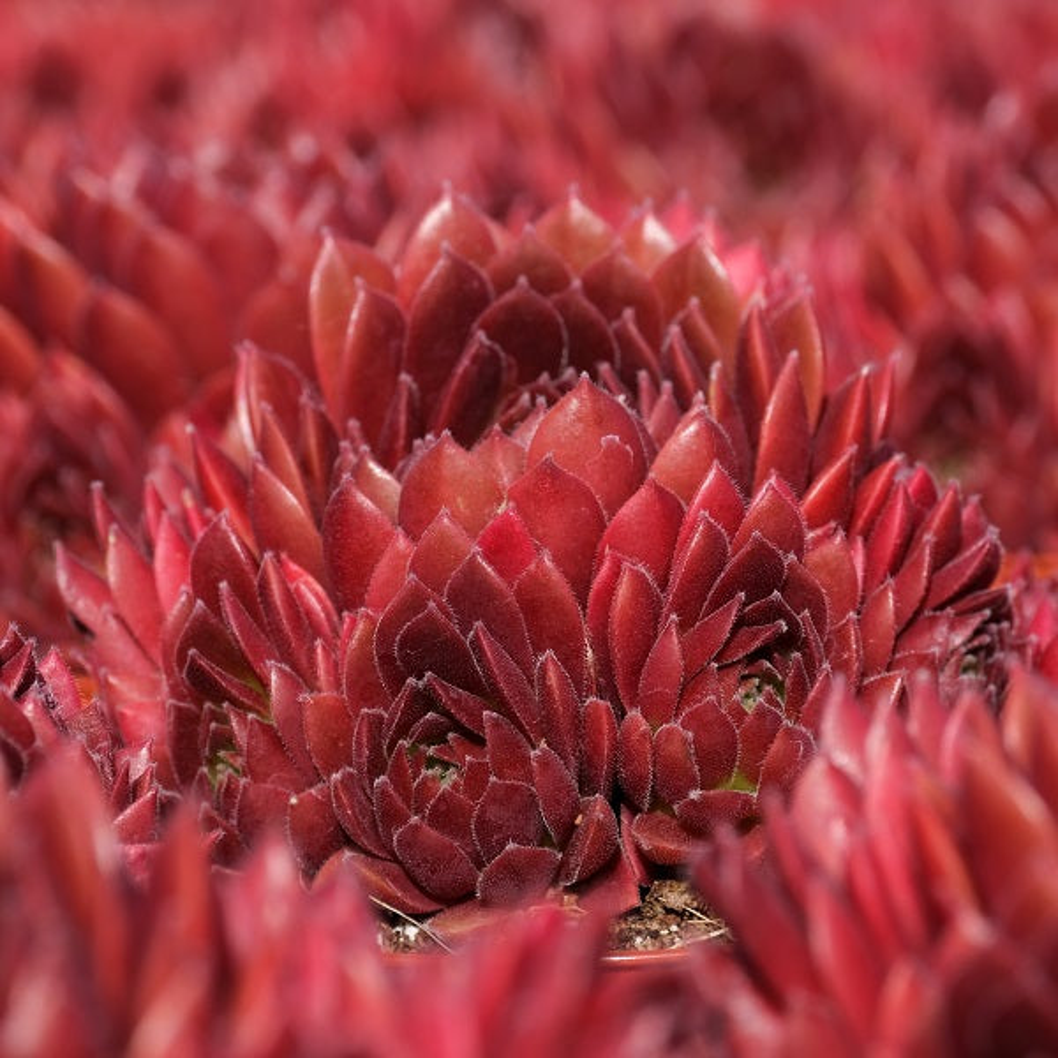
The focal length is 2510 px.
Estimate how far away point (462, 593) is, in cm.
28.5
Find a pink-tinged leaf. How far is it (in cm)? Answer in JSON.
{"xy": [843, 956], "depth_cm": 23.6}
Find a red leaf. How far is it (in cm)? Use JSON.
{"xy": [589, 841], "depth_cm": 28.9}
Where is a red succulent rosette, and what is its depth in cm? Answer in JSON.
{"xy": [533, 603], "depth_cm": 28.7}
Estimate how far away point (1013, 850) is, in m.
0.237
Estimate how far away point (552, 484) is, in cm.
28.8
